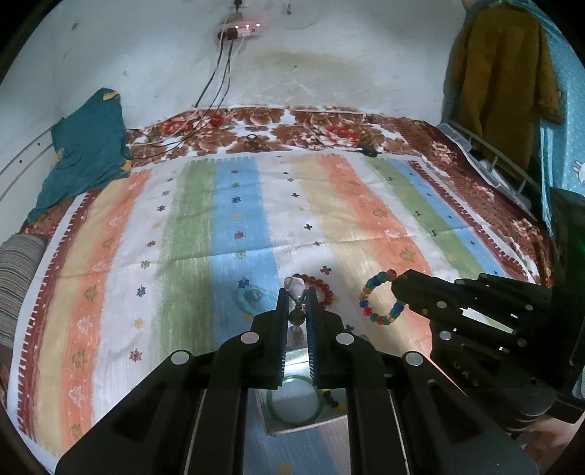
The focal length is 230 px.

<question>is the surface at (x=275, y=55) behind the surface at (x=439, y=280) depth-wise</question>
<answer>yes</answer>
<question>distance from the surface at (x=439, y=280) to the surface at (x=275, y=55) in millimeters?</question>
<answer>980 millimeters</answer>
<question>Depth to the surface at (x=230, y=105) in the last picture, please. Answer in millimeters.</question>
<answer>807 millimeters</answer>
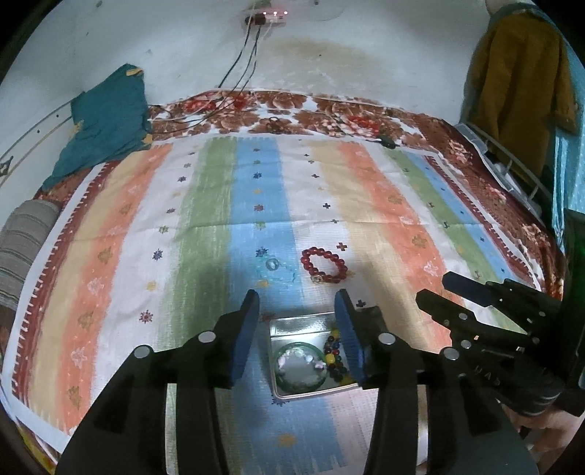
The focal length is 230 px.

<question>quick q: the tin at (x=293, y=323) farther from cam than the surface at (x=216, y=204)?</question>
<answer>no</answer>
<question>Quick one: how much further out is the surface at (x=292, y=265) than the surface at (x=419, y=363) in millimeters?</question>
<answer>297 millimeters</answer>
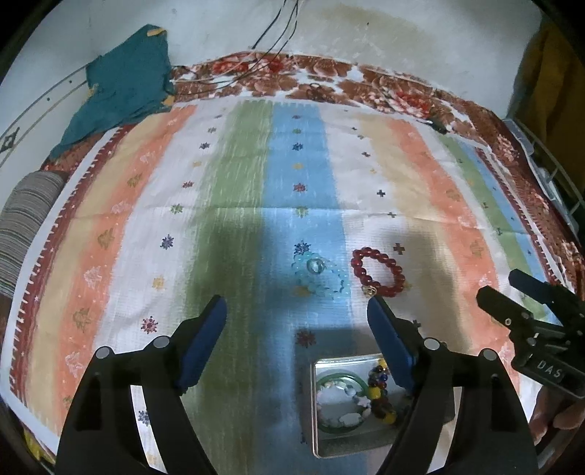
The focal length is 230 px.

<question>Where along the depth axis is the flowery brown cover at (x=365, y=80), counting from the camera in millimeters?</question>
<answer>633 millimeters</answer>
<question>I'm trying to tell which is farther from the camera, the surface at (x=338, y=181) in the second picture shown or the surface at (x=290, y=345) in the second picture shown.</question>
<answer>the surface at (x=338, y=181) in the second picture shown</answer>
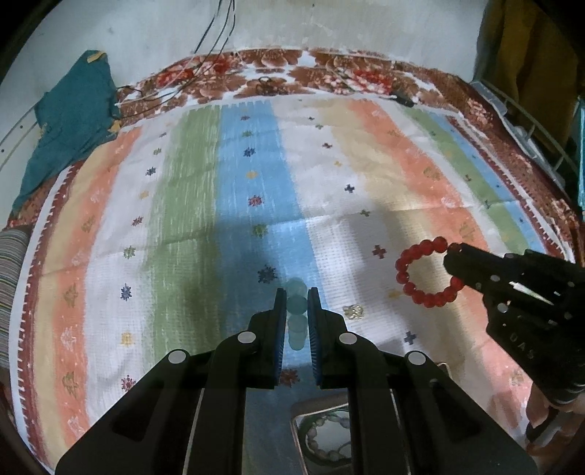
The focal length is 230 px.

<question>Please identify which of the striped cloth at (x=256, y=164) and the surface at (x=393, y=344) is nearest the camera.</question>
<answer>the surface at (x=393, y=344)</answer>
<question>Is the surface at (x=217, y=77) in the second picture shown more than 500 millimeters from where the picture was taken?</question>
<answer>yes</answer>
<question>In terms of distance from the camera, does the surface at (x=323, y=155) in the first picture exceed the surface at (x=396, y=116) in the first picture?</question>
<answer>no</answer>
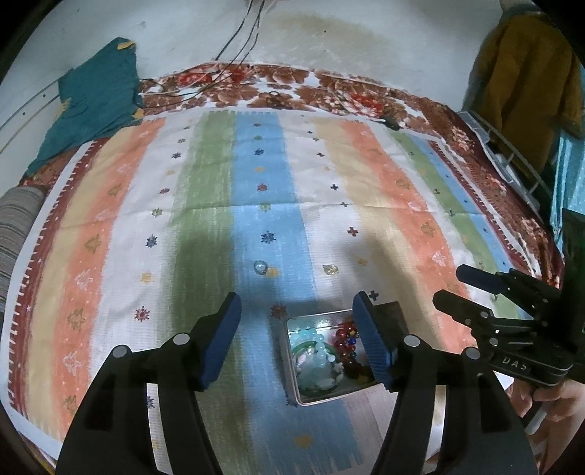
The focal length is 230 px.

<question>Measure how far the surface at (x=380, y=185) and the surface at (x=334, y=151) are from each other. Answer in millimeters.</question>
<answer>140 millimeters</answer>
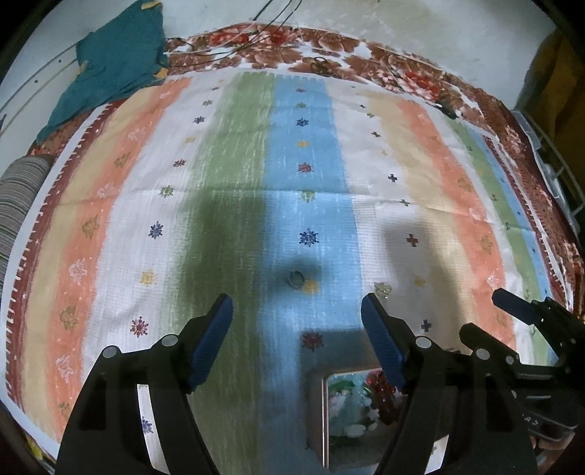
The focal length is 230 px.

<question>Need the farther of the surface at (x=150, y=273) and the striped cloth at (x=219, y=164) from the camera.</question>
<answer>the striped cloth at (x=219, y=164)</answer>
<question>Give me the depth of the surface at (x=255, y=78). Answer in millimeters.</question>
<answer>423 millimeters</answer>
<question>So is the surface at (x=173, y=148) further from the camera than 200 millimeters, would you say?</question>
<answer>yes</answer>
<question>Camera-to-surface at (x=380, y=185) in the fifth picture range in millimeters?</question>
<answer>467 millimeters</answer>
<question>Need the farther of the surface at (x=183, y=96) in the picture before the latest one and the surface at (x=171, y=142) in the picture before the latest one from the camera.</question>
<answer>the surface at (x=183, y=96) in the picture before the latest one</answer>
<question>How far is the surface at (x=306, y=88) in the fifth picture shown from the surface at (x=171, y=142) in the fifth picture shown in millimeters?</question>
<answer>542 millimeters</answer>
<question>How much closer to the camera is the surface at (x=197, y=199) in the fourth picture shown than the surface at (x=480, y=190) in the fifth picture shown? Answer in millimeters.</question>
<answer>309 millimeters</answer>
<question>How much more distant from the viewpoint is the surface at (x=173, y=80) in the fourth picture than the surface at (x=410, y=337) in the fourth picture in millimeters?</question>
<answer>310 millimeters</answer>
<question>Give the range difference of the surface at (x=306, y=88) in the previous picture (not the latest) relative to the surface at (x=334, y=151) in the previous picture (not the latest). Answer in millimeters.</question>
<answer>191 millimeters</answer>
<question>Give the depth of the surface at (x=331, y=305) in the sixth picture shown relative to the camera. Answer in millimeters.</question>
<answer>229 millimeters</answer>
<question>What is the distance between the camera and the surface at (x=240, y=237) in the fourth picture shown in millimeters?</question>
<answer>274 millimeters</answer>
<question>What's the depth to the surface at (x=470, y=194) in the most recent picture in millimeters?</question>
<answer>350 millimeters</answer>
